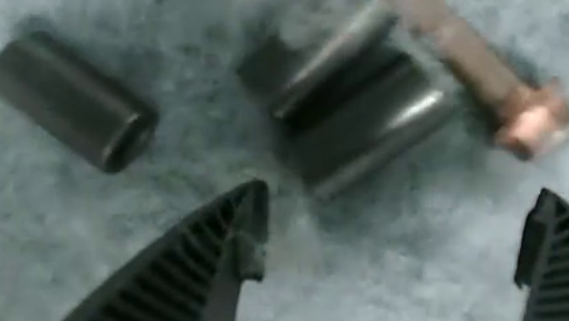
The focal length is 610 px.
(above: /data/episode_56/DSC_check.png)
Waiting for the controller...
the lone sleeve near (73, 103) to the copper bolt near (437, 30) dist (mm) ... 82
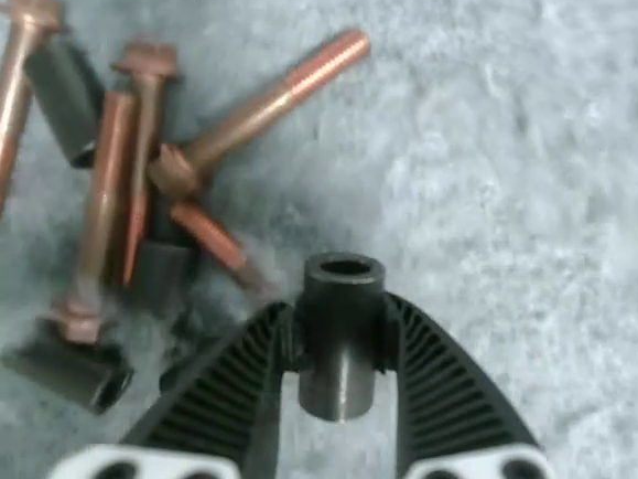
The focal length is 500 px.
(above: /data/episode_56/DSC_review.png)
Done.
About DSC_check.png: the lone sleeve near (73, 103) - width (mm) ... 18
